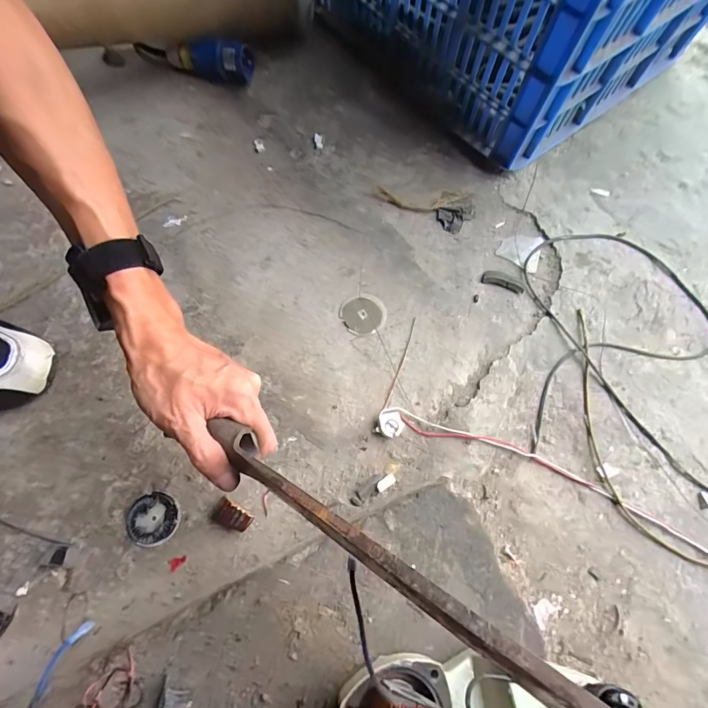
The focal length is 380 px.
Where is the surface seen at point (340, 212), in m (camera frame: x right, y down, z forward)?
(-0.018, -0.193, 0.518)

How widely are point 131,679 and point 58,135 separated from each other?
0.409 metres

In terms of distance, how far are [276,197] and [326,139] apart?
126 mm

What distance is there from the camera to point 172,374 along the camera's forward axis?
26.6 centimetres

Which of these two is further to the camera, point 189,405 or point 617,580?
point 617,580

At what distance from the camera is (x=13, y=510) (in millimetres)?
392

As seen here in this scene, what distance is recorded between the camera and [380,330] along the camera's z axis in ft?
1.521

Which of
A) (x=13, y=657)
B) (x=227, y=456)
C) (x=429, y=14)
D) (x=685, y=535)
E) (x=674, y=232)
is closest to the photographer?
(x=227, y=456)

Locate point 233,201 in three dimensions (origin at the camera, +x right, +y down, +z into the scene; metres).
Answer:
(-0.166, -0.209, 0.522)

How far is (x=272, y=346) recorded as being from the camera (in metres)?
0.456

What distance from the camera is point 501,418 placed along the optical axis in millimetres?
433

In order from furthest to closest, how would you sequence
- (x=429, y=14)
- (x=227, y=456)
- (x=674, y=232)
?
1. (x=674, y=232)
2. (x=429, y=14)
3. (x=227, y=456)

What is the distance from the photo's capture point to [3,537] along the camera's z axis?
1.247 ft

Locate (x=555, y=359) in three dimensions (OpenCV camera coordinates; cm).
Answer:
(24.4, 0.6, 45.9)

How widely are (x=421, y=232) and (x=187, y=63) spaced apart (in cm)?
44.6

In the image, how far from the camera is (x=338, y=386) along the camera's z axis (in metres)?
0.441

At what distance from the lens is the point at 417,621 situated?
326 mm

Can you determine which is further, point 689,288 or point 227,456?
point 689,288

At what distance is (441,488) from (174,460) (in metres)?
0.283

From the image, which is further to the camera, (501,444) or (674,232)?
(674,232)

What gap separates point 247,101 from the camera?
1.921 feet

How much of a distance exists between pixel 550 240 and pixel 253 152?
0.437 meters

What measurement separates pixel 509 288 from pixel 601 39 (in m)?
0.270
